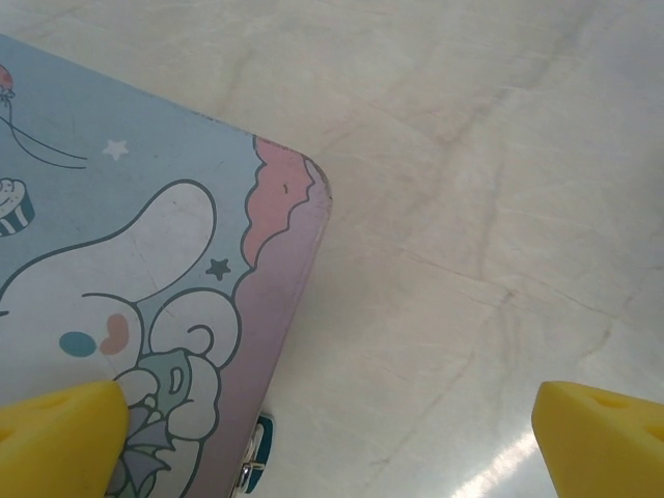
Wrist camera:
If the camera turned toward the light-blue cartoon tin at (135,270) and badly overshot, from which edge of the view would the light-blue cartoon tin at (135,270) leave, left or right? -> Right.
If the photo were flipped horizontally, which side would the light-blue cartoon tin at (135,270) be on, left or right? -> Right.
